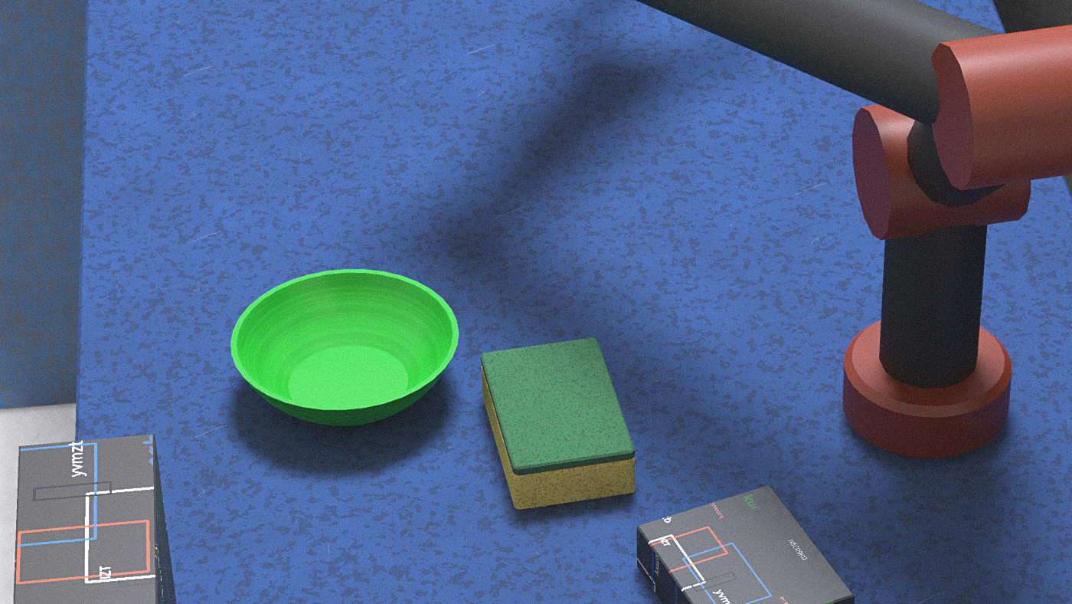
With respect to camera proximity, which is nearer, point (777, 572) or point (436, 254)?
point (777, 572)

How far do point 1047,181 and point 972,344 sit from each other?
23.6 centimetres

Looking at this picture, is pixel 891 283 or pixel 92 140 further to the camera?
pixel 92 140

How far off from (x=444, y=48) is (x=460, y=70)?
0.03 metres

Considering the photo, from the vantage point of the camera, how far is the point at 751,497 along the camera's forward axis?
5.120 feet

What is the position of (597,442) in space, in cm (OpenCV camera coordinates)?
(3.1, 7.1, 159.4)

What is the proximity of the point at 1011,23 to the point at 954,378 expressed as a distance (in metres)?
1.08

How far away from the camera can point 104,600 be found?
1.25m

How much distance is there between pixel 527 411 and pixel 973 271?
23.7 centimetres

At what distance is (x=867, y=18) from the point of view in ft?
4.77

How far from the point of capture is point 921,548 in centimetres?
156.9

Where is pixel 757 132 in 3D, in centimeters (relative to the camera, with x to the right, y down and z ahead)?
(13.0, -10.0, 186.1)

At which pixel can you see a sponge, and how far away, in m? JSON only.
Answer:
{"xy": [557, 423], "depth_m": 1.607}

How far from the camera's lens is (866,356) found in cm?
163.5

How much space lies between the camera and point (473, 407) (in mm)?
1665

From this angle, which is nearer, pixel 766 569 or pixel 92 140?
pixel 766 569

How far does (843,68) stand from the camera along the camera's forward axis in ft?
4.80

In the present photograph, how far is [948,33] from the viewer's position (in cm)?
142.4
